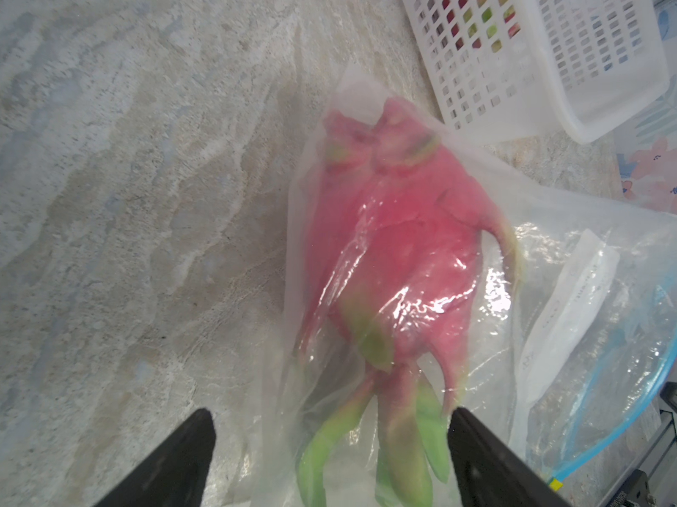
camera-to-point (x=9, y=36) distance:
0.13 m.
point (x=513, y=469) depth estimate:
0.07 m.
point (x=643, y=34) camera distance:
0.36 m.
